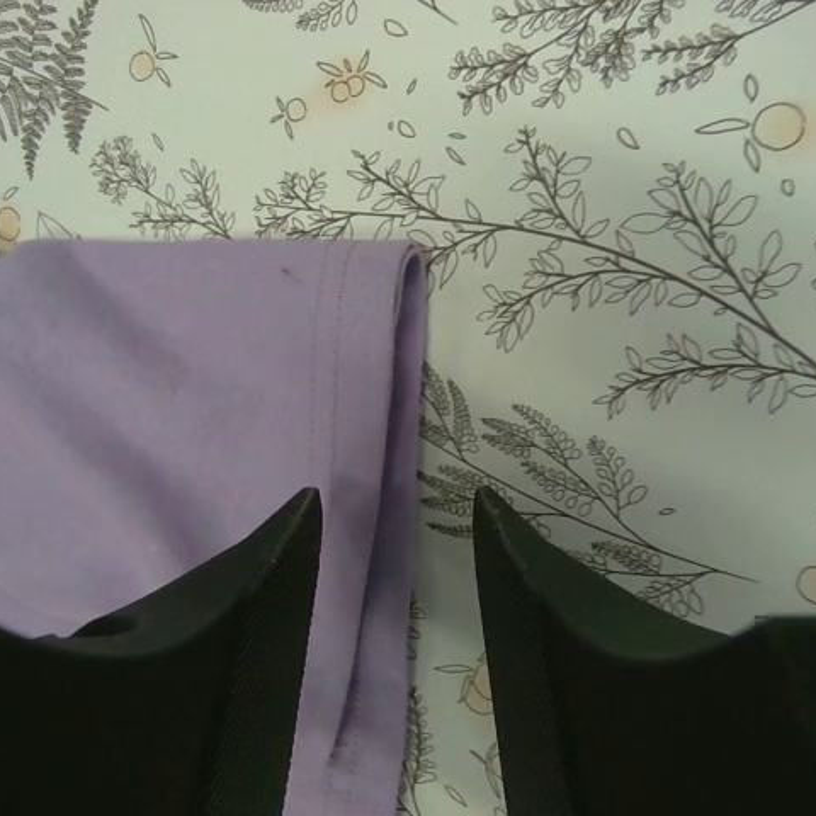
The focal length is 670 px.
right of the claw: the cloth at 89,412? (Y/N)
N
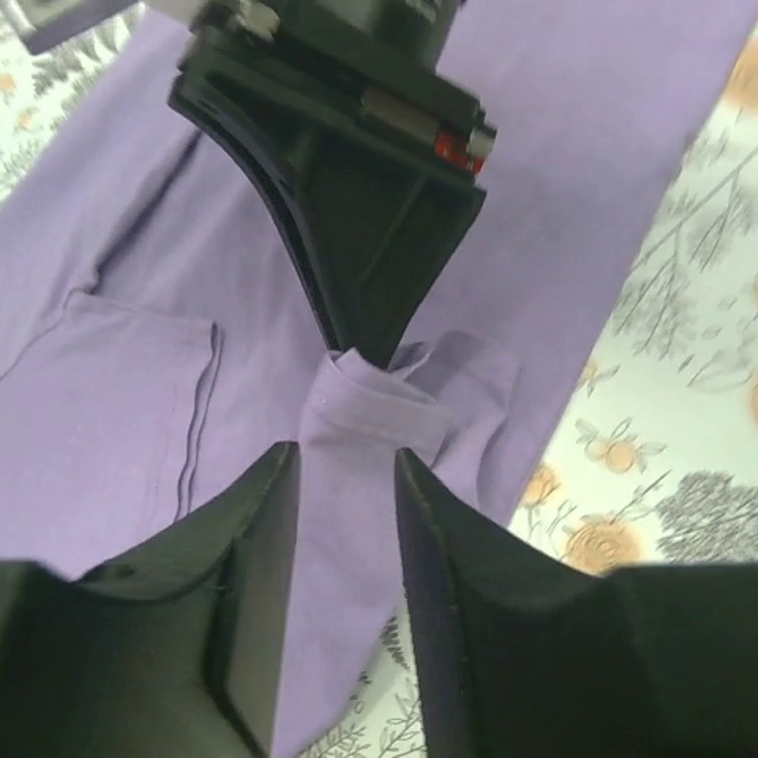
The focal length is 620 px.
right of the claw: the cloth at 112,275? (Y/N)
N
